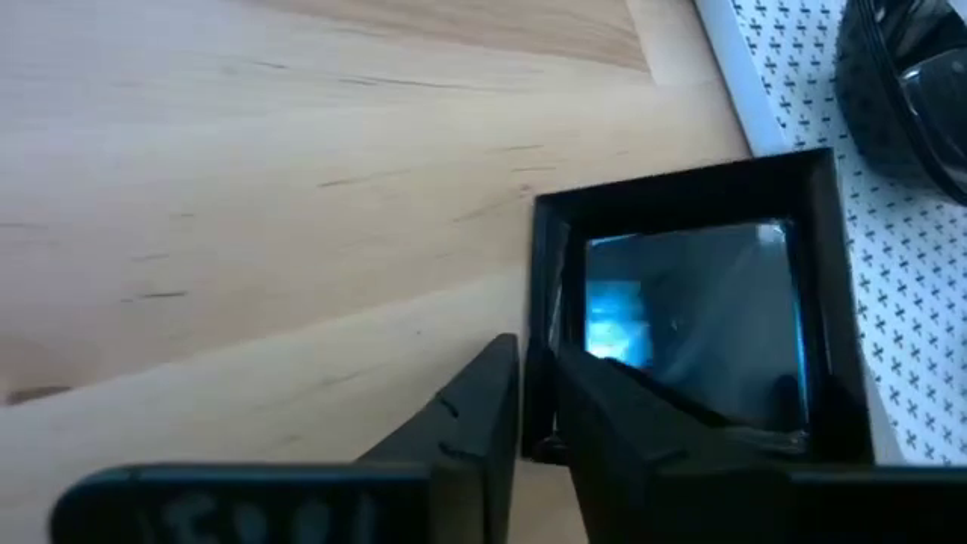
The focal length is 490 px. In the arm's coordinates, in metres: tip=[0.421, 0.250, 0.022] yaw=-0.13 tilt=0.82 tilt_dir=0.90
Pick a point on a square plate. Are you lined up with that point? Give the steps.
Square plate: at (698, 324)
Going straight down, the gripper lands at: (533, 361)
Error right in the picture: about 0.022 m
Error up in the picture: about 0.005 m
Picture right, in the arm's axes = (cos(yaw), sin(yaw)) = (cos(-0.13), sin(-0.13)) = (0.992, -0.130)
Picture up, in the arm's axes = (-sin(yaw), cos(yaw)) = (0.130, 0.992)
Move = error right * picture right + error up * picture up = 0.022 * (0.992, -0.130) + 0.005 * (0.130, 0.992) = (0.022, 0.002) m
Goal = tip + move = (0.421, 0.250) + (0.022, 0.002) = (0.443, 0.252) m
Length of the move = sqrt(0.022^2 + 0.002^2) = 0.022 m
Lined up (within 0.02 m)? 0.022 >= 0.02, so no
